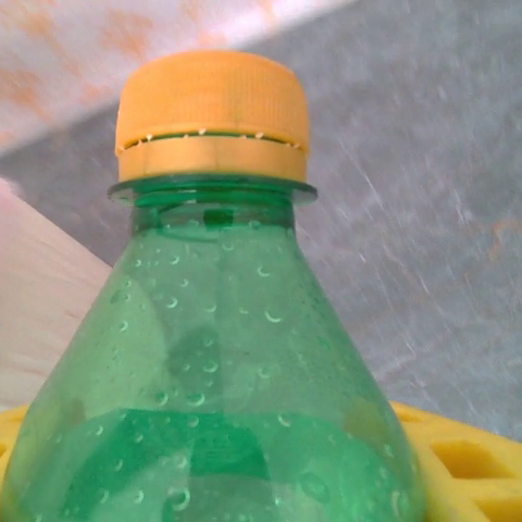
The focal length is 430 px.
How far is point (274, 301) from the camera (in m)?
0.067
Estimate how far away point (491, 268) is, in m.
0.272
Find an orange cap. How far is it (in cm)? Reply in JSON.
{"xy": [200, 111], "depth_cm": 7.0}
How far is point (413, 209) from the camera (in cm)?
30.4
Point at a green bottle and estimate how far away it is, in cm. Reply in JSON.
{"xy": [212, 394], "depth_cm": 5.7}
